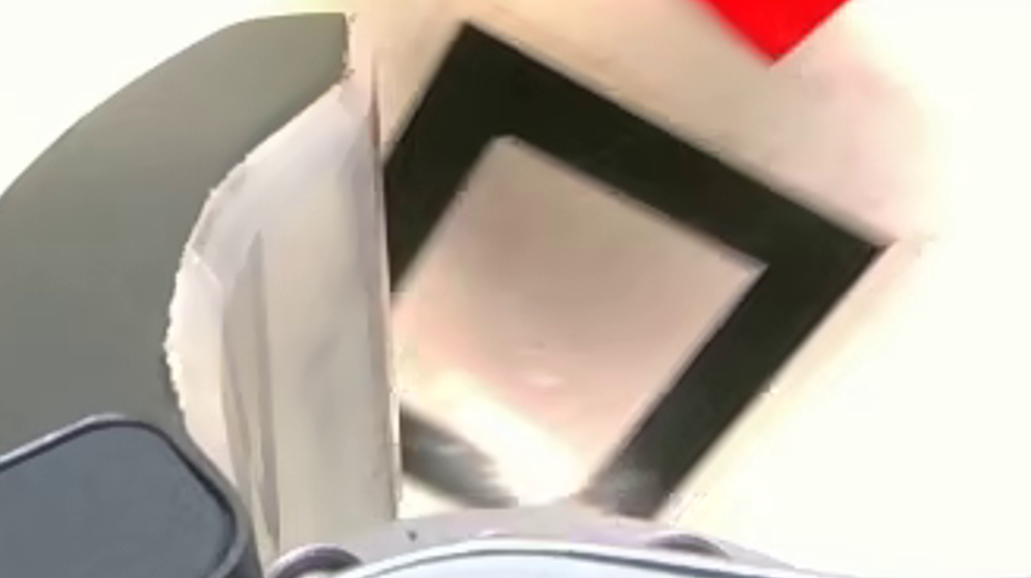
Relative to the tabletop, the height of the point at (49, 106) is 0.0 cm.
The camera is 22.4 cm above the tabletop.
